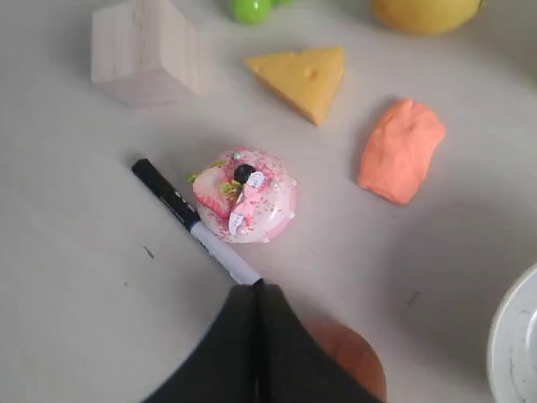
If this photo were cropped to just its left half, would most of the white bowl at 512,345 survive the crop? no
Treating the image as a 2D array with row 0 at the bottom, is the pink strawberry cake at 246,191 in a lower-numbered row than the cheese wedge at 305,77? yes
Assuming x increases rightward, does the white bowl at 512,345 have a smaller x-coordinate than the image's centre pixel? no
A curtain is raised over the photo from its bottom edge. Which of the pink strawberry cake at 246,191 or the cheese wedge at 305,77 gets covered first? the pink strawberry cake
